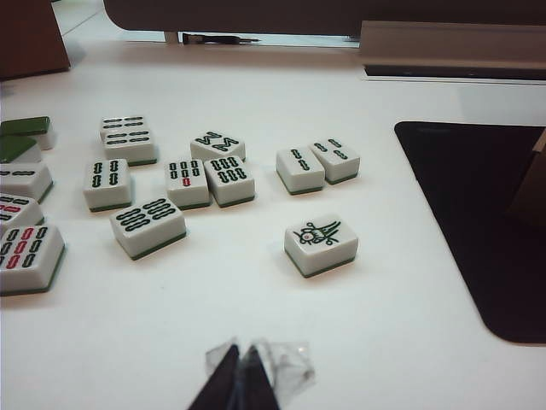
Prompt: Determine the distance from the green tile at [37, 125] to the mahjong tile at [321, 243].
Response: Roughly 31.3 centimetres

